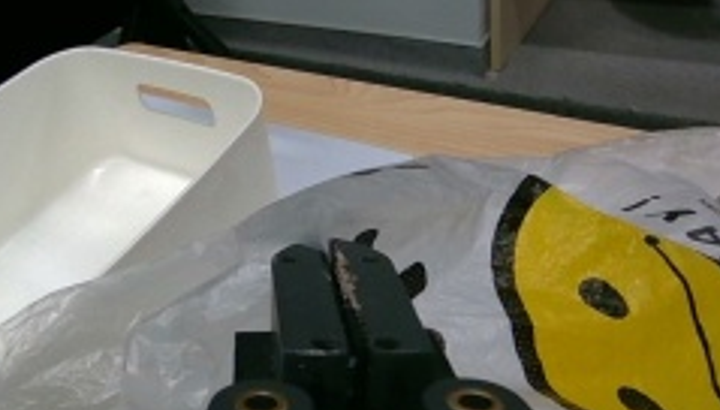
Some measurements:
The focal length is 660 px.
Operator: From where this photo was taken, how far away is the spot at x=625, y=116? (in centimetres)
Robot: 142.5 cm
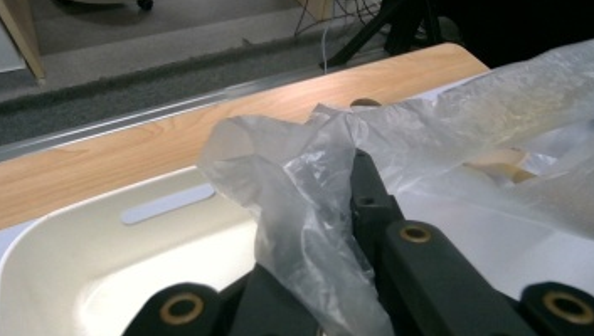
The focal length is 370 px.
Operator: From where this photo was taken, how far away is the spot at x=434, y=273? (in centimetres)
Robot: 6.2 cm
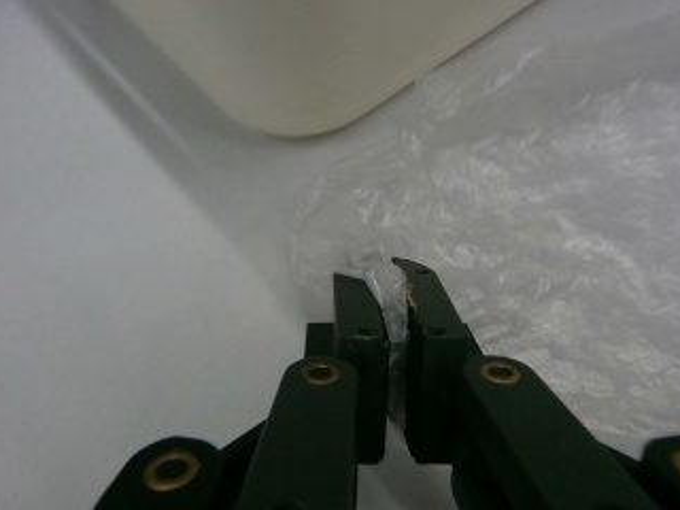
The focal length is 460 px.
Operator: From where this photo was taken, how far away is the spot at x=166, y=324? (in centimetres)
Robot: 12.2 cm
